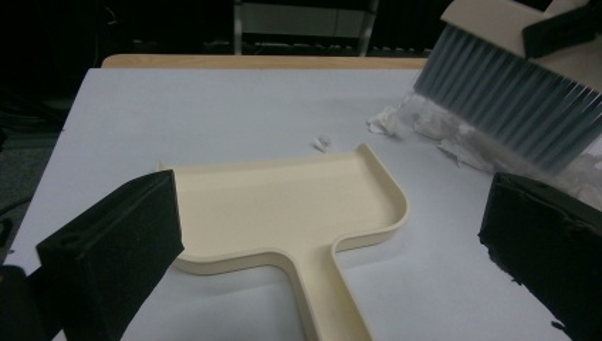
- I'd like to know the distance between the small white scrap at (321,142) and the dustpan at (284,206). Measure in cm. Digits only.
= 9.5
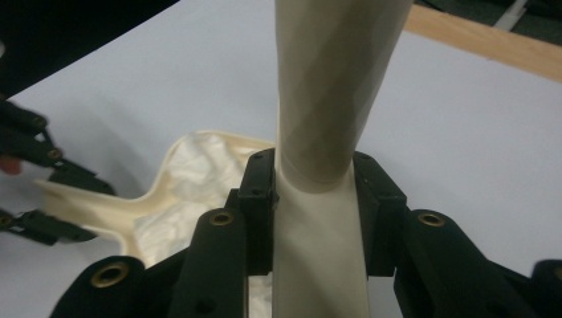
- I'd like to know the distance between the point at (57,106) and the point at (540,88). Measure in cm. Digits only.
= 50.4
